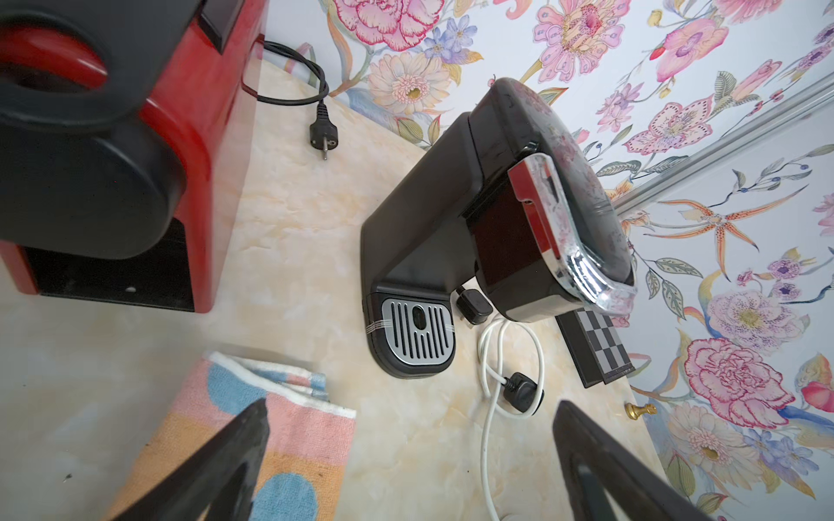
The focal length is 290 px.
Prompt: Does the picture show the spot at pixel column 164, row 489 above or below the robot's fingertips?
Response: In the picture, the spot at pixel column 164, row 489 is below the robot's fingertips.

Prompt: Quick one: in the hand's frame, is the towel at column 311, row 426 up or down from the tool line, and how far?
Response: Around 12 centimeters down, I think.

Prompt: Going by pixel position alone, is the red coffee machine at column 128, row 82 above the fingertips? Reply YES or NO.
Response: YES.

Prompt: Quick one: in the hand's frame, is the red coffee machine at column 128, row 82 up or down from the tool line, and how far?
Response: Around 9 centimeters up, I think.

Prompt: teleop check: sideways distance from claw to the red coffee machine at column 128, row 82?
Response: Approximately 9 centimeters left.

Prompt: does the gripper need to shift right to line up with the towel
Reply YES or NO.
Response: NO.

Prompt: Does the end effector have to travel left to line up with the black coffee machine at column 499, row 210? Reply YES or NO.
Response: NO.

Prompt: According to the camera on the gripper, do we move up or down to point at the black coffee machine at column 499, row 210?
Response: Up in the wrist-cam view.

